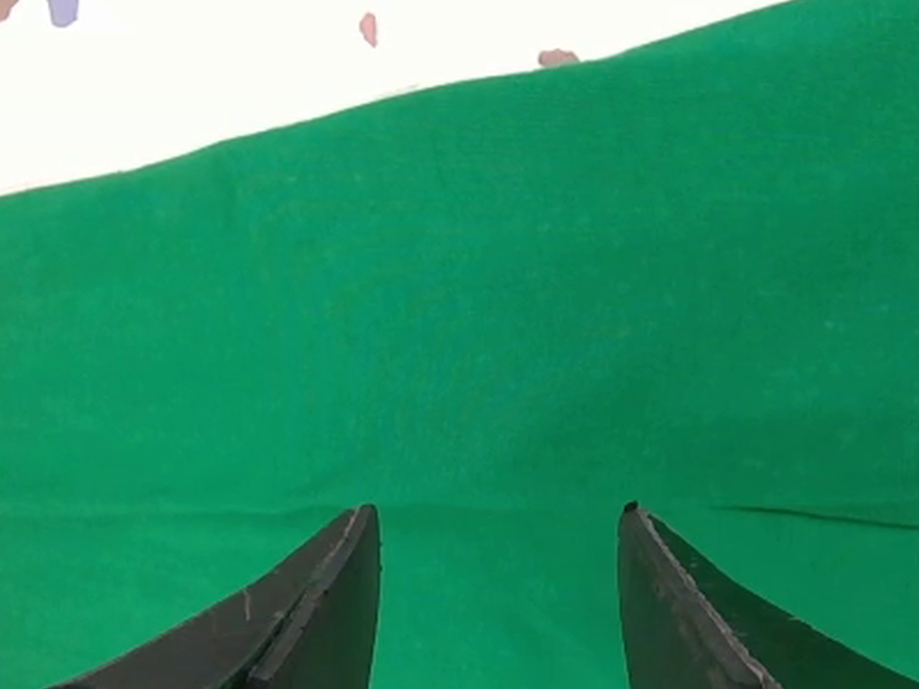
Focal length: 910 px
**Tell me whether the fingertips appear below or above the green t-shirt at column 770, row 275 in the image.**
Below.

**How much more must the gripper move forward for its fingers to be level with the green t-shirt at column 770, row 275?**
Roughly 7.8 cm.

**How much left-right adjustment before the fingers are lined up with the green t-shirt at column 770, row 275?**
Right by 6.2 cm.

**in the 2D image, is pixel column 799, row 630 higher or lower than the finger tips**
Lower.

